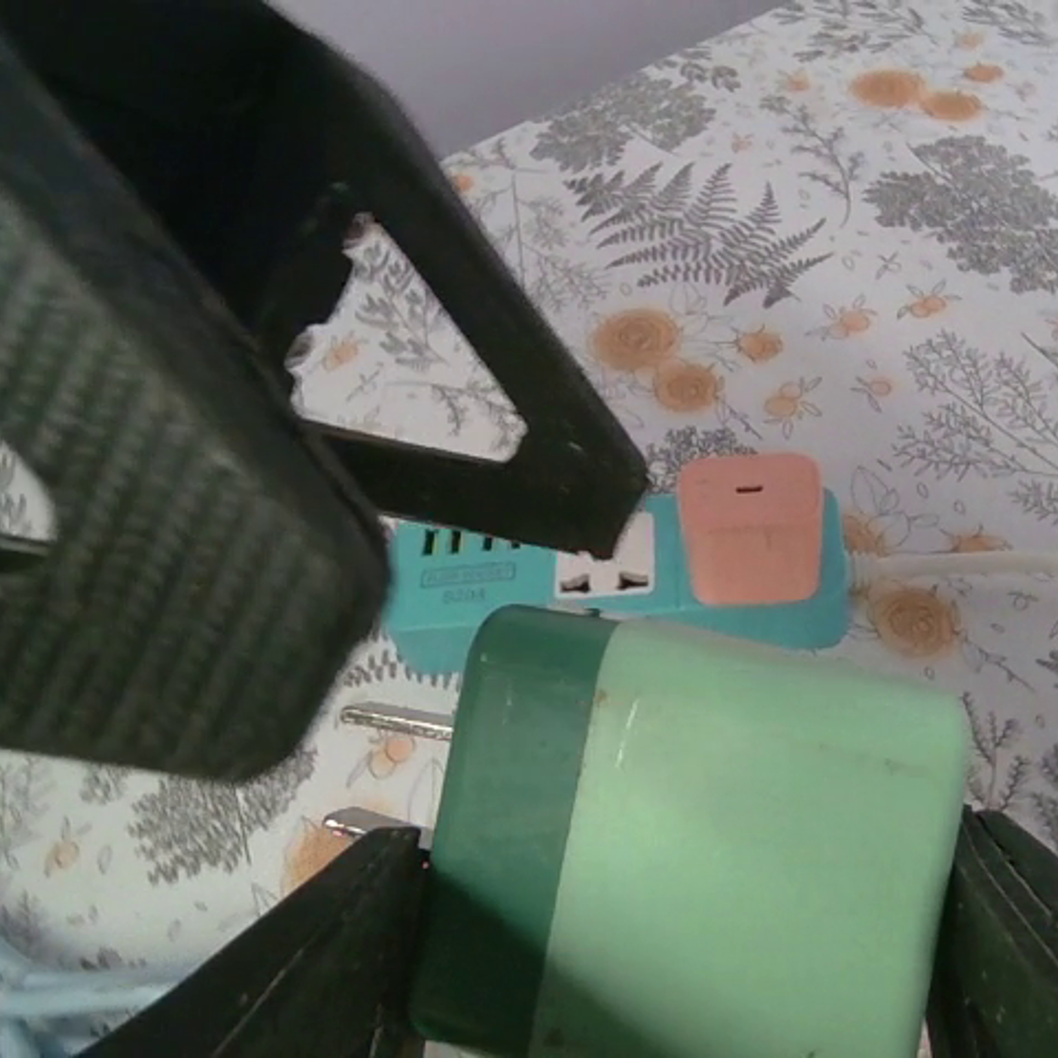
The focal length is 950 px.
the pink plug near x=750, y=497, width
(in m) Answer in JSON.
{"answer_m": 0.041}
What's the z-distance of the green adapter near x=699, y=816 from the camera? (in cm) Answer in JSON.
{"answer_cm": 7.8}
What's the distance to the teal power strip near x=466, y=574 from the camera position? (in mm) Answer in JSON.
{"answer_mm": 326}
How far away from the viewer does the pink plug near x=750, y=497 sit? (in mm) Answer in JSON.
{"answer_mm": 278}
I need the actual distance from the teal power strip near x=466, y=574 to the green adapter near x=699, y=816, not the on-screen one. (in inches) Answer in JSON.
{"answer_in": 10.2}
